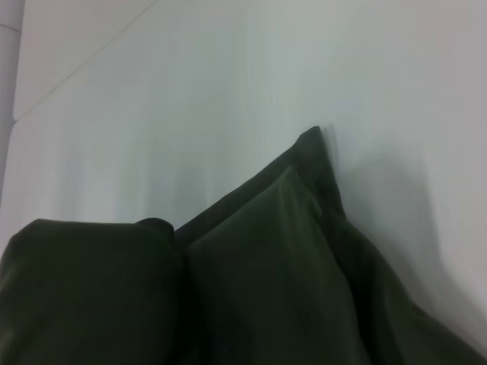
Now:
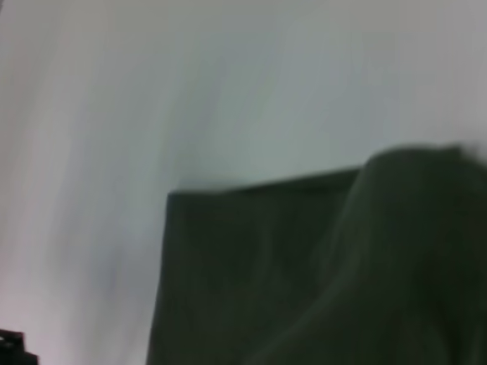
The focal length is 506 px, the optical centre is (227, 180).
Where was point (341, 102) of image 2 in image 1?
[239, 123]
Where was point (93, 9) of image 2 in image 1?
[66, 126]
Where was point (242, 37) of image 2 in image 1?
[165, 102]
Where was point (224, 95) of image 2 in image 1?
[161, 153]
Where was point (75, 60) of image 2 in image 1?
[60, 172]
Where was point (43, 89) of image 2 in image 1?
[41, 206]
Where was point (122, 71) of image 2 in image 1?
[91, 166]
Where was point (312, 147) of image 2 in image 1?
[226, 168]
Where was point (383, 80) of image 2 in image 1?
[262, 93]
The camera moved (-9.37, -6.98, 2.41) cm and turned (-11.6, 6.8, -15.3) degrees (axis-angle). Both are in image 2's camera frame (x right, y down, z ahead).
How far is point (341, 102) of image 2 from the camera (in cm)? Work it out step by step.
In image 1: (239, 123)
Lens distortion: small
With the camera's turn undone = (239, 123) rotated by (11.6, -6.8, 15.3) degrees = (208, 14)
Disparity in x = 208 - 341 = -133 px
Pixels from centre = 208 - 227 = -19 px
Depth = (focal length · move right - pixels from centre · move ahead) / disparity = (506 · (-9.37) - (-19) · 2.41) / (-133) = (-4741.22 - (-45.79)) / (-133) = -4695.43 / (-133) = 35.3 cm
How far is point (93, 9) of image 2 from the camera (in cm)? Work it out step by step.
In image 1: (66, 126)
Lens distortion: small
With the camera's turn undone = (66, 126) rotated by (11.6, -6.8, 15.3) degrees = (24, -40)
Disparity in x = 24 - 93 = -69 px
Pixels from centre = 24 - 227 = -203 px
Depth = (focal length · move right - pixels from centre · move ahead) / disparity = (506 · (-9.37) - (-203) · 2.41) / (-69) = (-4741.22 - (-489.23)) / (-69) = -4251.99 / (-69) = 61.6 cm
